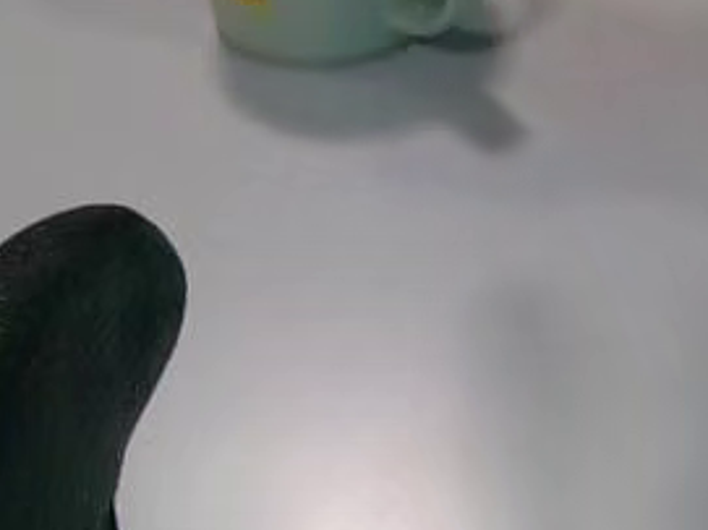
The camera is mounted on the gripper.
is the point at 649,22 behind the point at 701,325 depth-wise yes
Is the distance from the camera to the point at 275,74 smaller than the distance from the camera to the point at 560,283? no
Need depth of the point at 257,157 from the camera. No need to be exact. 11 in
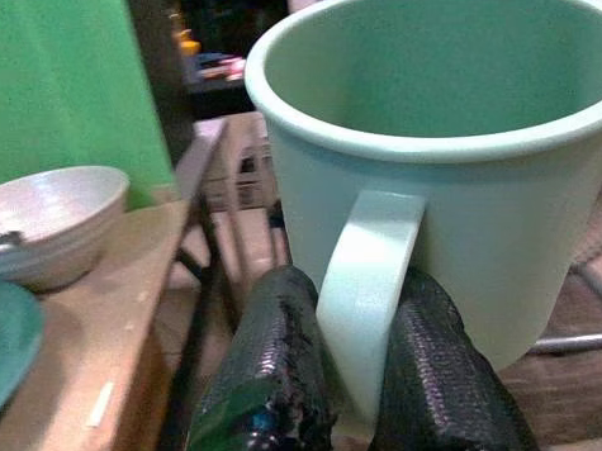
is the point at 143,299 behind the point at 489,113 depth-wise yes
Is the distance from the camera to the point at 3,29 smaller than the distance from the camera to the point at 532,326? no
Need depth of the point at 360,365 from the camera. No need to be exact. 3 in
